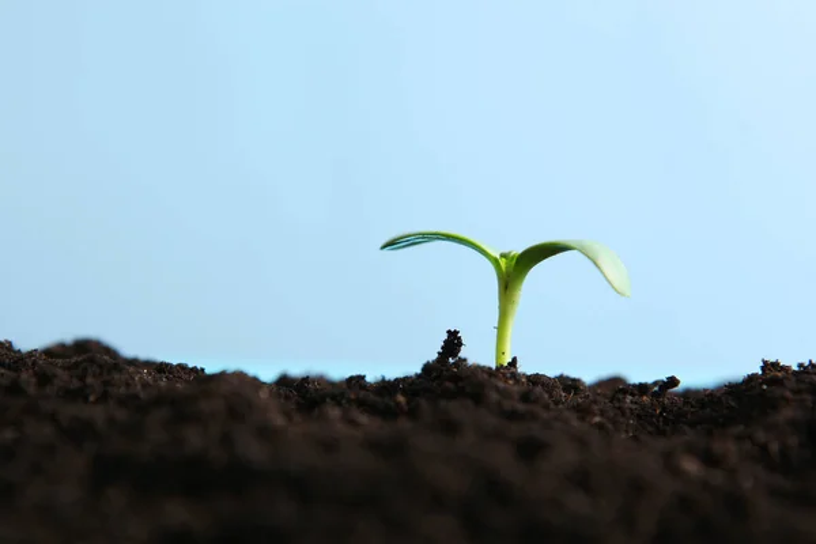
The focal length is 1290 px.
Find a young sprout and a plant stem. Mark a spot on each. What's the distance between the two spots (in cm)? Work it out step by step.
Young sprout: pixel (518, 269), depth ≈ 28.7 cm
Plant stem: pixel (506, 317), depth ≈ 28.8 cm
Offset in the image plane ≈ 1.1 cm
Depth offset = 28.8 − 28.7 = 0.1 cm
Distance = √(offset in the image plane² + depth offset²) = √(1.1² + 0.1²) = 1.1 cm
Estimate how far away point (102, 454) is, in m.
0.193
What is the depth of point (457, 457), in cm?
18.4
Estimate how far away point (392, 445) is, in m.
0.188
